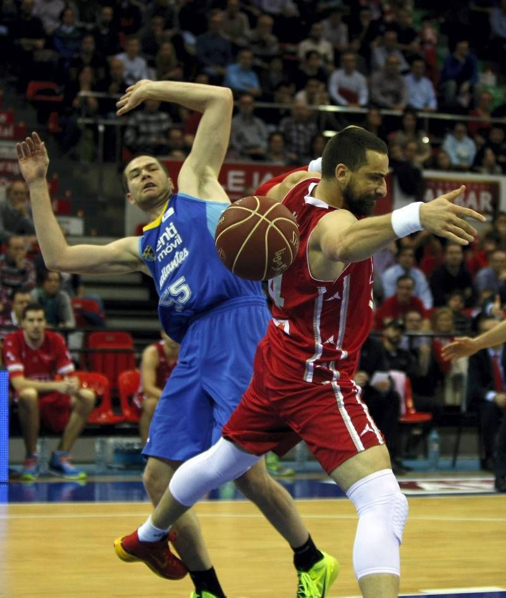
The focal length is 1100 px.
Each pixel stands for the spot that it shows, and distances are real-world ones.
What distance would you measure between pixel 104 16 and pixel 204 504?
9708 millimetres

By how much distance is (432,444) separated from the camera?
36.8 feet

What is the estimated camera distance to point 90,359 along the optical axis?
11.3 metres

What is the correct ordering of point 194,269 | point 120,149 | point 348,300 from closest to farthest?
point 348,300
point 194,269
point 120,149

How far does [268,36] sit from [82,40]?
10.5ft

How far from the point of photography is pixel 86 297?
12719 mm

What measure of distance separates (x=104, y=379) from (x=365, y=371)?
2601mm

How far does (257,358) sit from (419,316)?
7.94 m

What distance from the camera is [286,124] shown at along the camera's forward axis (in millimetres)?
15320

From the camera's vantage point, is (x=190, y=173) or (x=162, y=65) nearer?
(x=190, y=173)

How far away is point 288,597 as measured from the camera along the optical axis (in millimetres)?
5141

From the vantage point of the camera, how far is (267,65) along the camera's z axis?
1698 cm

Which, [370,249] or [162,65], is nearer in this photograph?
[370,249]

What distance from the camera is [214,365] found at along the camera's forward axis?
496 cm

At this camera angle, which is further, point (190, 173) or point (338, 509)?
point (338, 509)

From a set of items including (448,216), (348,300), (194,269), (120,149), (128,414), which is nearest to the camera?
(448,216)

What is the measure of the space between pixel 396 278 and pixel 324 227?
9.56m

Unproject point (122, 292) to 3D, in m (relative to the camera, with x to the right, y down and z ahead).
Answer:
(-1.71, -0.08, 14.35)

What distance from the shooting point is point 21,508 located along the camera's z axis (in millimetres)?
8062

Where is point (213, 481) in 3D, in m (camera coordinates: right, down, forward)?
(-0.16, 0.76, 4.57)

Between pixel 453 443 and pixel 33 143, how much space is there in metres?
8.05

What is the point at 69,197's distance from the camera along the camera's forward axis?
48.1 ft

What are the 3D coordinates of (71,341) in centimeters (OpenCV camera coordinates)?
(-188, 44, 1138)
